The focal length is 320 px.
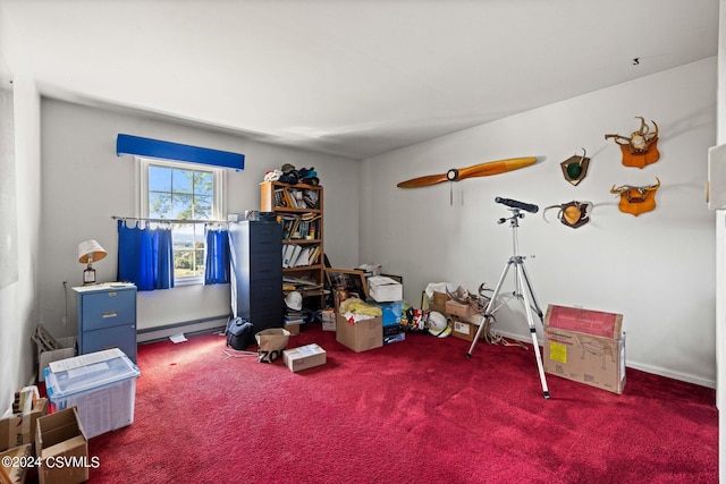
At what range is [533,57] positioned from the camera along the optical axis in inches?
89.1

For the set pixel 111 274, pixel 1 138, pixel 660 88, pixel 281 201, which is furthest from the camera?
pixel 281 201

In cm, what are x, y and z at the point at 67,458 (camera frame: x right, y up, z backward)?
(-129, -95, -141)

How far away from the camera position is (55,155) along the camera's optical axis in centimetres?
295

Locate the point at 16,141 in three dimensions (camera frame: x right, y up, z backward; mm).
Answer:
(-2166, 631, -2023)

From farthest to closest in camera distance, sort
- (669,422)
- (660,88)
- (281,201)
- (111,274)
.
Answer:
(281,201) → (111,274) → (660,88) → (669,422)

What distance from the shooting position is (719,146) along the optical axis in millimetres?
603

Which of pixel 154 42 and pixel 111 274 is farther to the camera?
pixel 111 274

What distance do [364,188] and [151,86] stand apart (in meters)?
3.05

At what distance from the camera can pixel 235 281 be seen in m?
3.70

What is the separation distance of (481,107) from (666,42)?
1.31 metres

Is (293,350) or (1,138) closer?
(1,138)

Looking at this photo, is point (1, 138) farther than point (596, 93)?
No

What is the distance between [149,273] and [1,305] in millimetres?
1682

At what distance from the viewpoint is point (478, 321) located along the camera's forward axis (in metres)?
3.25

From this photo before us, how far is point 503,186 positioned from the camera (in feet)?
11.2

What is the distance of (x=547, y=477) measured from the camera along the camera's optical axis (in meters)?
1.48

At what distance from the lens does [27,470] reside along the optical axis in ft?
4.89

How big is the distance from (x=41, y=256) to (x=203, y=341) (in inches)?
62.3

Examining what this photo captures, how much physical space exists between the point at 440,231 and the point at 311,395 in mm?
2525

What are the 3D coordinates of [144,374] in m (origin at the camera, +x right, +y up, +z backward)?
(-1.76, -1.07, -2.61)

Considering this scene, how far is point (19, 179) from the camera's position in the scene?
82.0 inches

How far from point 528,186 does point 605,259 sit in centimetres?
94
